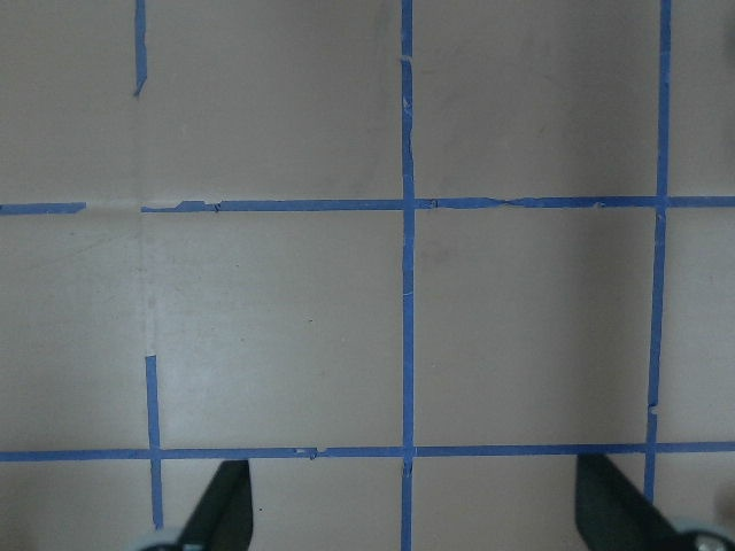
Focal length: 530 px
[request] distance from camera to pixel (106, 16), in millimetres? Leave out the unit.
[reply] 485
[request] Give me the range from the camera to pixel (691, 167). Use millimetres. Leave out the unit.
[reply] 499
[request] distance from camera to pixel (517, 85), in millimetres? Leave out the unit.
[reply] 492
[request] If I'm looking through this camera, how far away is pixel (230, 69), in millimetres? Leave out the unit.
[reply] 490
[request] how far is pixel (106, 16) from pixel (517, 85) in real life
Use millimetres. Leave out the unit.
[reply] 381
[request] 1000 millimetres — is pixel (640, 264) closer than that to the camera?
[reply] Yes
